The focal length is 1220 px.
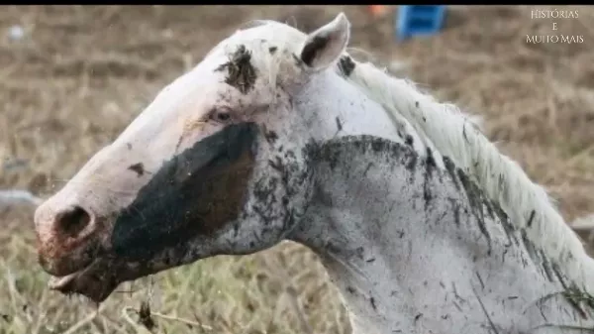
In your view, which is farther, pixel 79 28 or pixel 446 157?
pixel 79 28

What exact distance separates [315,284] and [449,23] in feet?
31.4

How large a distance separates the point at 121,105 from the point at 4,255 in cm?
445

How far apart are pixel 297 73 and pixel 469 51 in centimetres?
1059

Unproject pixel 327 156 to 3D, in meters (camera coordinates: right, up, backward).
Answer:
(0.07, 0.03, -2.92)

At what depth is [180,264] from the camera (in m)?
2.90

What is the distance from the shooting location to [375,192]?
296 centimetres

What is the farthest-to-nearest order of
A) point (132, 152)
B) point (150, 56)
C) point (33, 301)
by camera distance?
point (150, 56), point (33, 301), point (132, 152)

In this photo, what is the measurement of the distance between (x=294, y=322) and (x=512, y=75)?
7034mm

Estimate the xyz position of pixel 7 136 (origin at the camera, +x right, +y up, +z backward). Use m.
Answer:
(-2.00, 0.21, -8.44)

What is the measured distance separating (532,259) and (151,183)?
103cm

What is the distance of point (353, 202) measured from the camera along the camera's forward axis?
9.70ft

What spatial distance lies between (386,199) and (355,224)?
10cm

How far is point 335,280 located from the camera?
122 inches

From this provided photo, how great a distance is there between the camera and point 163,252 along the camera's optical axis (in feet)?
9.42

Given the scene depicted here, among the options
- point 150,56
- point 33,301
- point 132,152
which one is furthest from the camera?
point 150,56

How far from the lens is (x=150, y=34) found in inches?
562

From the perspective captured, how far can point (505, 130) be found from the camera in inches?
372

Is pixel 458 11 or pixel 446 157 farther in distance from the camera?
pixel 458 11

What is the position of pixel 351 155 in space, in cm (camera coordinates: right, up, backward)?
(13, 3, -294)

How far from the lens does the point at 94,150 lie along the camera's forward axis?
8117 millimetres

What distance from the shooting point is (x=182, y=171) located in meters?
2.82

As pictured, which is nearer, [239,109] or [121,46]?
[239,109]
